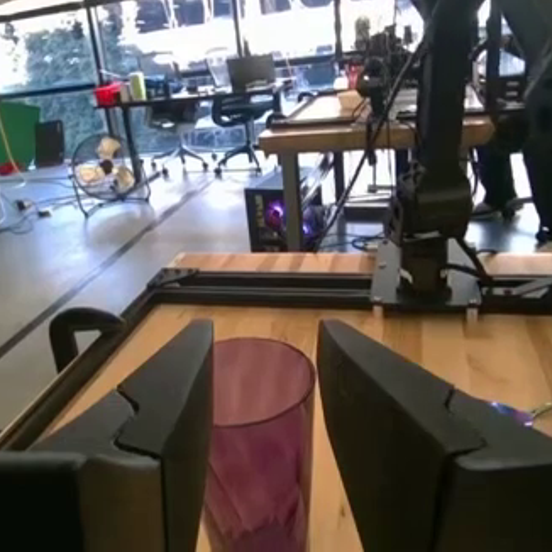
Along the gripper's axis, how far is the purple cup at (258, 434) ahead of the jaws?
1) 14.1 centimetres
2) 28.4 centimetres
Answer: 1
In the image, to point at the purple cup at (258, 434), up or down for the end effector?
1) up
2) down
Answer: 2
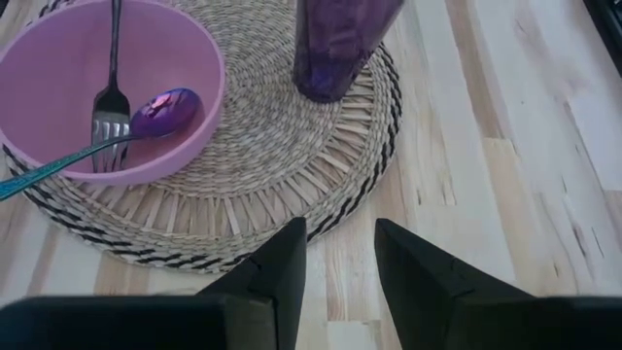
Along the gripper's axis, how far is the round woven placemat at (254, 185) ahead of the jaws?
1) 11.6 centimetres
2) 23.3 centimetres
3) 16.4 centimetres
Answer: 3
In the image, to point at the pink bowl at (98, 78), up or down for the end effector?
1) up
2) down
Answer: 1
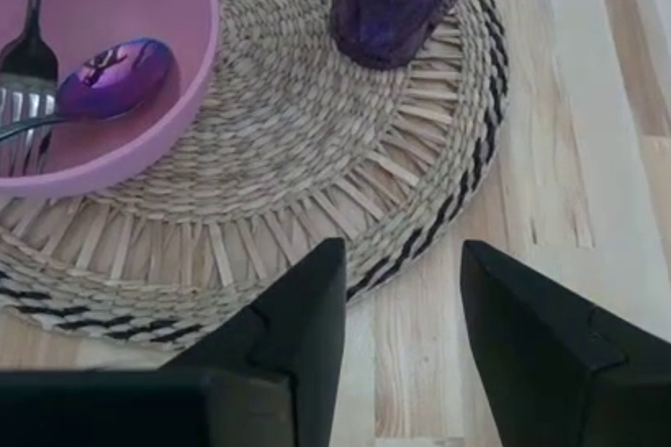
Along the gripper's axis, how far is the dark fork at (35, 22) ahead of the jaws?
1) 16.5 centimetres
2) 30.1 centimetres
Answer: 1
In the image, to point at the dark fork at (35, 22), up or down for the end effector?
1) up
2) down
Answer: 1
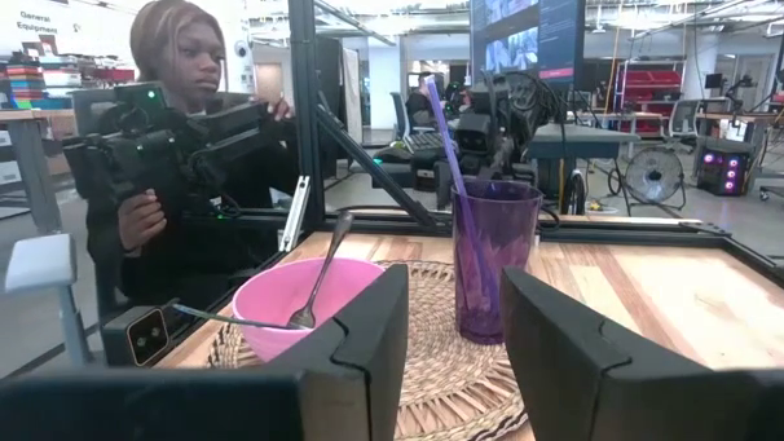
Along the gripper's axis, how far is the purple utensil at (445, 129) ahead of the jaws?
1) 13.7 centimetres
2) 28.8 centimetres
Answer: 2
